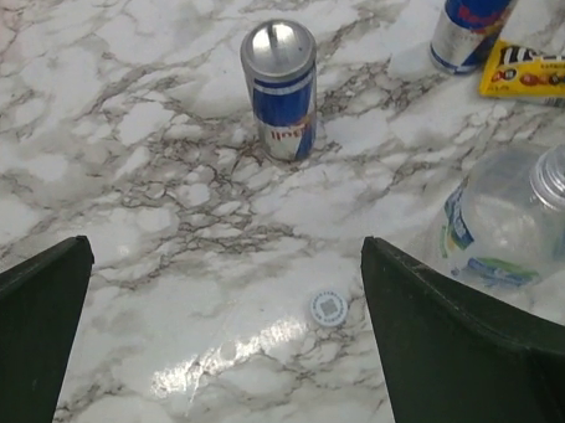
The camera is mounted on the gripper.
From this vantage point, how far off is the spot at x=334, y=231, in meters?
0.421 meters.
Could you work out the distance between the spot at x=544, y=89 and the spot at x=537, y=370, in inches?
17.0 inches.
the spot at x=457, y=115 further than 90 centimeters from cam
No.
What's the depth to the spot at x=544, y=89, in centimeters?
43.1 centimeters.
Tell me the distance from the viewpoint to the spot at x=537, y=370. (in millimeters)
65 millimeters.
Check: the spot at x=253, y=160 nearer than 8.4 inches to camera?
No.
